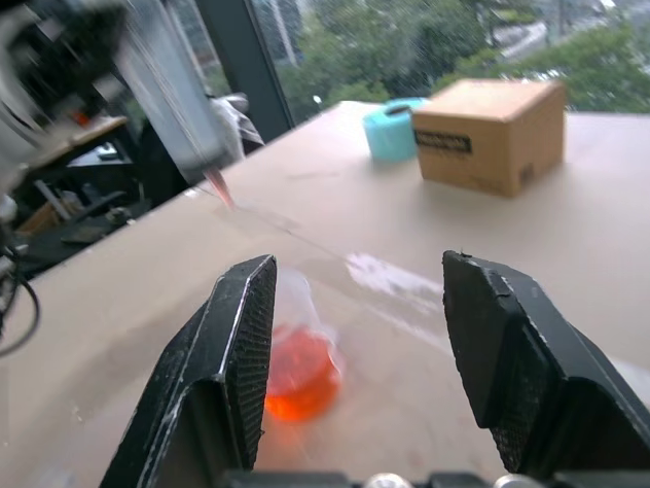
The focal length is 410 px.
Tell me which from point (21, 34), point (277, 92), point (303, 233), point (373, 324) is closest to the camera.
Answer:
point (21, 34)

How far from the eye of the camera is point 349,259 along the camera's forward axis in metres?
0.423

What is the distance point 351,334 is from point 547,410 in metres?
0.281

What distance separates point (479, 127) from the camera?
1.298ft

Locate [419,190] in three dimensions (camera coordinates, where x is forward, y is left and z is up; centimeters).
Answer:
(48.9, -11.2, 6.3)

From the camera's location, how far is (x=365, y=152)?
0.627 m

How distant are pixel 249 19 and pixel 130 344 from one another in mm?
1010

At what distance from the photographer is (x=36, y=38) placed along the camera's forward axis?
227mm

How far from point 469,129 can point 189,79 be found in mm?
283

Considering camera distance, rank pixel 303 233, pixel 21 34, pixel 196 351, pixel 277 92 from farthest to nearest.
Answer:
pixel 277 92 → pixel 303 233 → pixel 21 34 → pixel 196 351

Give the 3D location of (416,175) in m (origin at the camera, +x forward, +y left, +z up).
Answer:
(0.521, -0.115, 0.087)

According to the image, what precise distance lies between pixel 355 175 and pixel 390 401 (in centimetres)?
36.0

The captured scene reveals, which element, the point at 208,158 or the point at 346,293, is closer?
the point at 208,158

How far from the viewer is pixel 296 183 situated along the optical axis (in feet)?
2.037

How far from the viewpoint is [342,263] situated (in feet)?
1.383

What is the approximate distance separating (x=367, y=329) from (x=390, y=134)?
307 mm

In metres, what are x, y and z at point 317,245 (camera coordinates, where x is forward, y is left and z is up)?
(0.466, 0.009, -0.002)

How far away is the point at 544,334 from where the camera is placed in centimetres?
6.5

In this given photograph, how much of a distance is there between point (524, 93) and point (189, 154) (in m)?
0.334

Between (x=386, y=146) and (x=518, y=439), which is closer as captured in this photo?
(x=518, y=439)

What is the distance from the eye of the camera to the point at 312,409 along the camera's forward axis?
0.920ft

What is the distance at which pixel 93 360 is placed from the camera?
0.418 metres

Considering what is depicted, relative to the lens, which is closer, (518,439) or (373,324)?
(518,439)
